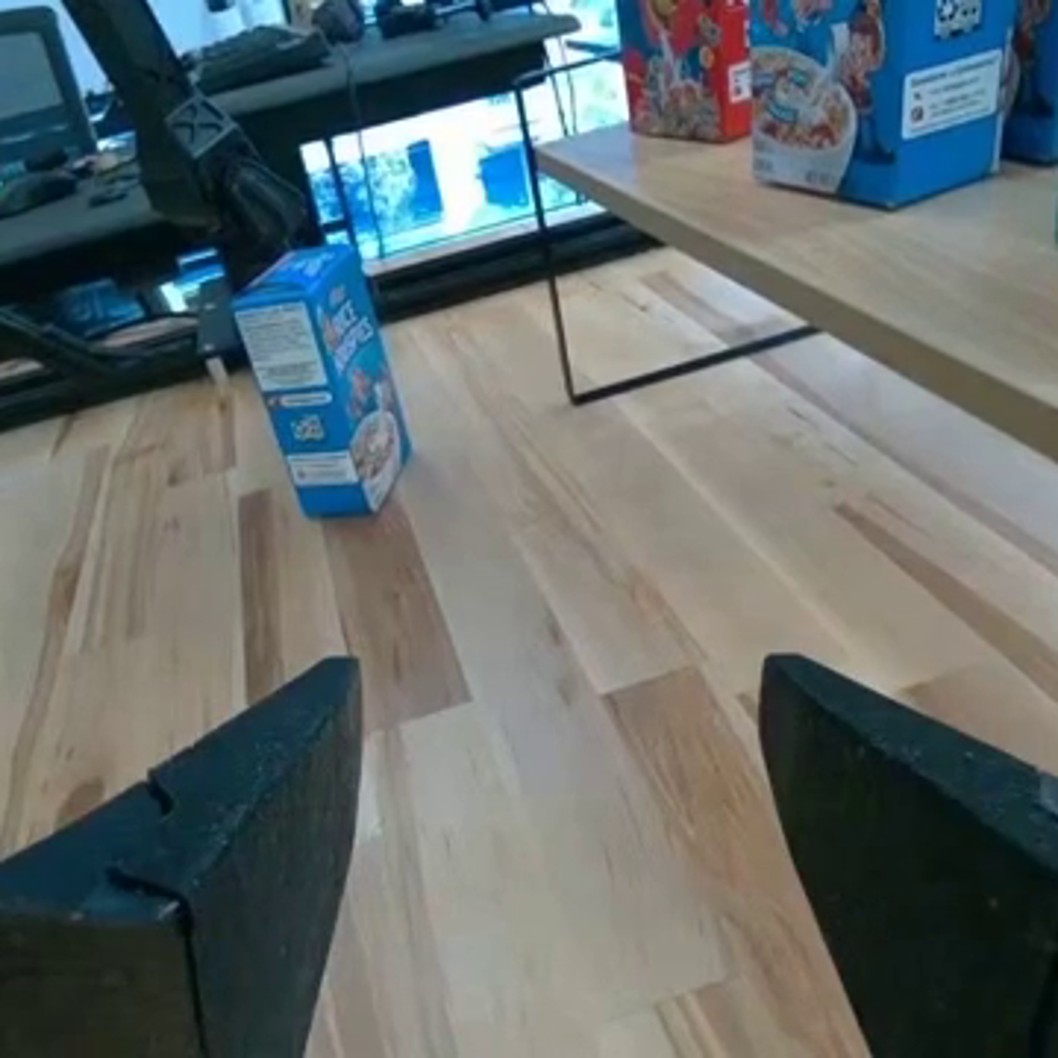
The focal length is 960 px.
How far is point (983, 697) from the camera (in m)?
0.318
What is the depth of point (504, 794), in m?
0.324
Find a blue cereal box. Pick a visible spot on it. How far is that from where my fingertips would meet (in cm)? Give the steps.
Where the fingertips would meet: at (576, 692), depth ≈ 10.9 cm
Blue cereal box: at (304, 307), depth ≈ 44.3 cm
Forward = object depth - fingertip depth = 44.3 - 10.9 = 33.4 cm
Right of the fingertips ≈ -9.4 cm
Down from the fingertips ≈ -12.2 cm
Distance = √(forward² + right² + down²) = √(33.4² + (-9.4)² + (-12.2)²) = 36.8 cm
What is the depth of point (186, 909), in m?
0.060
